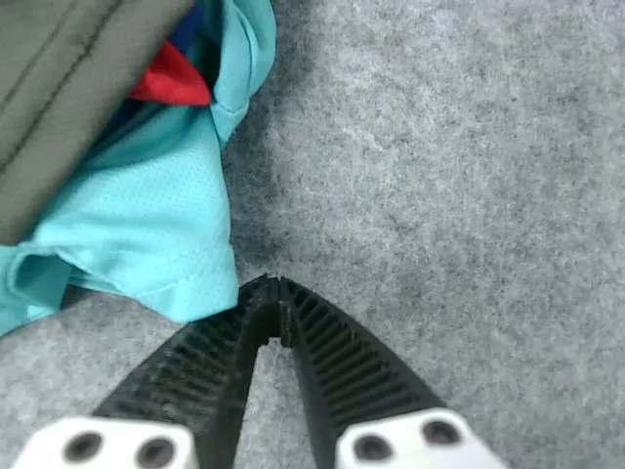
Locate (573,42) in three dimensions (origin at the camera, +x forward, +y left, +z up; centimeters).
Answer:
(15.6, -9.4, 6.5)

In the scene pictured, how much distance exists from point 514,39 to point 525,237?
0.07m

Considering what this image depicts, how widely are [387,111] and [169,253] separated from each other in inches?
3.53

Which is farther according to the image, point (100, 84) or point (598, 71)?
point (598, 71)

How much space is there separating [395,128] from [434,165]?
0.060ft

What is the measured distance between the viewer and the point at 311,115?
153 mm

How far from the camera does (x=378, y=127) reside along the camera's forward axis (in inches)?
6.03

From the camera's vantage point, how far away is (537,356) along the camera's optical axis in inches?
5.73

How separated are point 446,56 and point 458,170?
41mm

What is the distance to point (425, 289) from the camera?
148 mm

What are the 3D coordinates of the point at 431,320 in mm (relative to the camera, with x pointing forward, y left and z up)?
(147, -41, -30)

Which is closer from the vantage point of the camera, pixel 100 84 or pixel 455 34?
pixel 100 84

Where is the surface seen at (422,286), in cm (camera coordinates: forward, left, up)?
(14.8, -3.8, -1.9)

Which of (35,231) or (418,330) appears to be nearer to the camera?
(35,231)

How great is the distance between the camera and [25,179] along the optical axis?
99 mm

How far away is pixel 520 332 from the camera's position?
0.15 m

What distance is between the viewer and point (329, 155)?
0.15 metres

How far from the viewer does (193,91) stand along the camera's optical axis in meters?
0.11

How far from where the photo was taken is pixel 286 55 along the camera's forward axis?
0.15 metres

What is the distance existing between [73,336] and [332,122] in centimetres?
11.1

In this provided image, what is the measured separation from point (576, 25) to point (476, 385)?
0.13m
